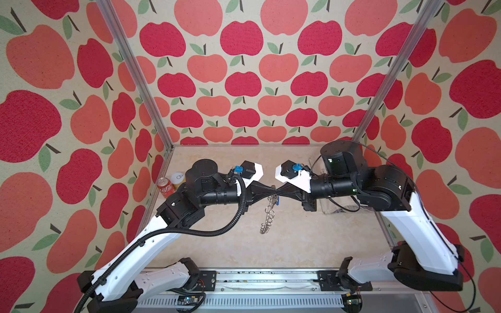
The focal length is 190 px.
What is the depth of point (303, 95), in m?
1.031
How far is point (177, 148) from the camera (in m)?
1.243
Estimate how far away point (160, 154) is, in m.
1.198
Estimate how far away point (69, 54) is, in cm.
58.5
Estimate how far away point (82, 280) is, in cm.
39.0
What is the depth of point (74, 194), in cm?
60.1
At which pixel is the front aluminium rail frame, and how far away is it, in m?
(235, 291), 0.735 m
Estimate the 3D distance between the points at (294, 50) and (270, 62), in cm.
11.8
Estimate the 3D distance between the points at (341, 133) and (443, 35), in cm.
60.3
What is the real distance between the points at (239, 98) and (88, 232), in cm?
87.4
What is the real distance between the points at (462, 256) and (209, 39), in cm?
105.5
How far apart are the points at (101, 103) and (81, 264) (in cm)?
56.8
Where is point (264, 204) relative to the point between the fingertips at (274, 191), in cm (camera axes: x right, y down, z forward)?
-2.7, 3.7, 0.0
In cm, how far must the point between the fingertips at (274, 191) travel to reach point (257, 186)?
5.5
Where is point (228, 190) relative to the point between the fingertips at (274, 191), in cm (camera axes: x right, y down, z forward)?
-12.0, -0.8, -4.7
